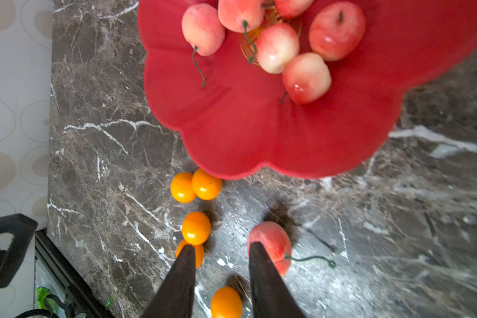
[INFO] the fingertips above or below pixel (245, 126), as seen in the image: below
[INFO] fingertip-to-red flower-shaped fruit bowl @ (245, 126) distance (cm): 11.5
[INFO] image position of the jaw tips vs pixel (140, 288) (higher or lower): higher
